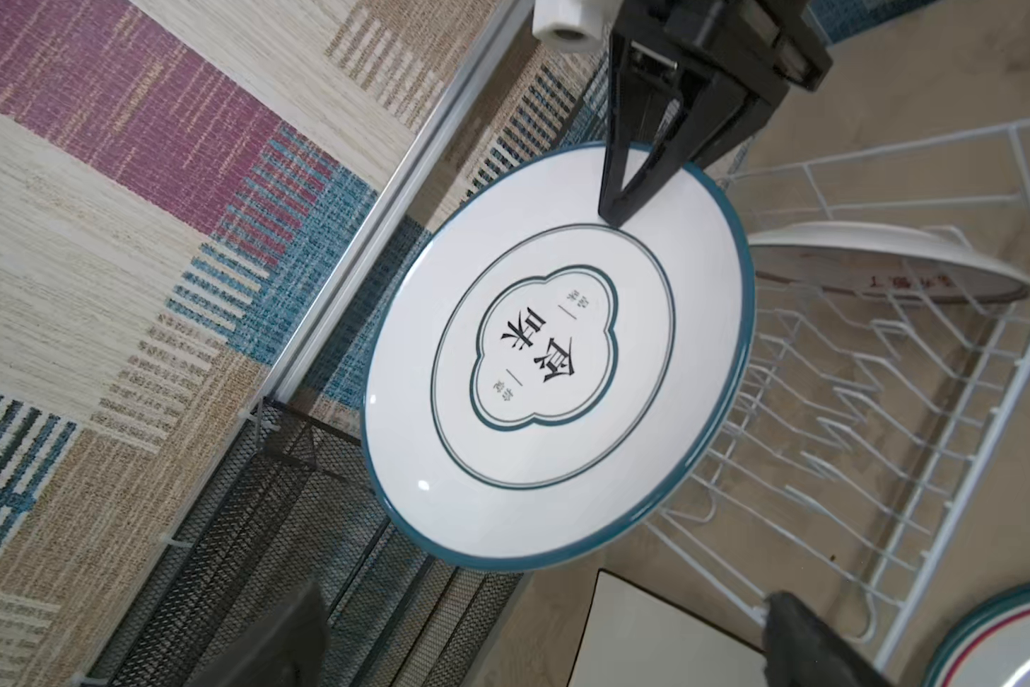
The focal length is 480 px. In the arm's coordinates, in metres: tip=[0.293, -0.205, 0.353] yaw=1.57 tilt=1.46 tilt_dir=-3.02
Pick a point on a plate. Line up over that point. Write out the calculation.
Plate: at (565, 335)
Where the gripper would land: below the image
Gap right in the image ~ -0.014 m
Gap up in the image ~ 0.138 m
Image right, in the arm's axes = (cos(yaw), sin(yaw)) = (cos(1.57), sin(1.57)) = (0.001, 1.000)
Image up, in the arm's axes = (-sin(yaw), cos(yaw)) = (-1.000, 0.001)
Move = gap right * image right + gap up * image up = -0.014 * (0.001, 1.000) + 0.138 * (-1.000, 0.001) = (-0.138, -0.014) m
Target = tip + move = (0.293, -0.205) + (-0.138, -0.014) = (0.155, -0.219) m
Length of the move = sqrt((-0.138)**2 + (-0.014)**2) = 0.139 m
Lined up to begin with (within 0.02 m)? 0.139 >= 0.02, so no
